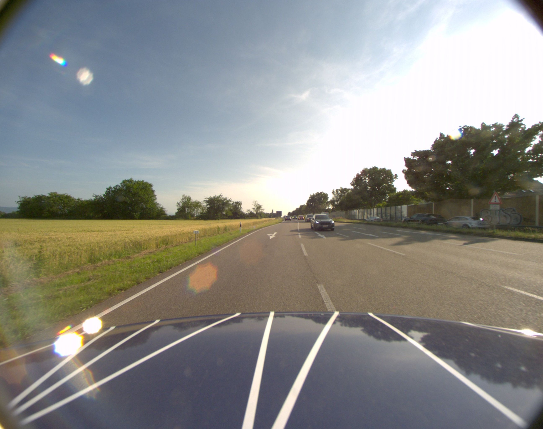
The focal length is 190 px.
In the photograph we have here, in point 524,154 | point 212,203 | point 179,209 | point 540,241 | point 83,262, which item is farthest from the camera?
point 179,209

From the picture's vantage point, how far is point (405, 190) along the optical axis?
45.3m

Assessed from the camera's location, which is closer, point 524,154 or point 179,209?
point 524,154

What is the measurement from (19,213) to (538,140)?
14412 cm

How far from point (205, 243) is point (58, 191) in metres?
104

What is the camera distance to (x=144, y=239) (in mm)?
9664

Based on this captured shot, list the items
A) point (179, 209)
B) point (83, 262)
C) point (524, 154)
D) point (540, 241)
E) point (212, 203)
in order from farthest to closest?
point (179, 209)
point (212, 203)
point (524, 154)
point (540, 241)
point (83, 262)

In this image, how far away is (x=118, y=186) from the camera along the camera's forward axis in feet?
225

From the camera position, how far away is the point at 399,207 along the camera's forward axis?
45613mm

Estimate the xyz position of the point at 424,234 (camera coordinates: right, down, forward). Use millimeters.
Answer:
(11504, 1365, 14467)

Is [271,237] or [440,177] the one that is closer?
[271,237]

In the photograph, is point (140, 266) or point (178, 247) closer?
point (140, 266)

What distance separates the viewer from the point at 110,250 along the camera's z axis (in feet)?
22.9

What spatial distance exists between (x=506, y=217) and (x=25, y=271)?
34.7m

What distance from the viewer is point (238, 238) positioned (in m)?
14.0

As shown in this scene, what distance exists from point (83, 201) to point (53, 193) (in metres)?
10.9

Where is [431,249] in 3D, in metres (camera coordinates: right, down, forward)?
(7.15, 1.49, 8.60)

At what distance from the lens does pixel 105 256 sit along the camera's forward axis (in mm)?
6804

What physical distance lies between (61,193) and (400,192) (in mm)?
120419

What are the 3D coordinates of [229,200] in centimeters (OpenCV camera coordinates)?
(-1447, -561, 6457)

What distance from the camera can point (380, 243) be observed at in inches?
411

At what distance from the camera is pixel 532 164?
24392 millimetres

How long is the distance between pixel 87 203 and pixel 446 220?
102 metres
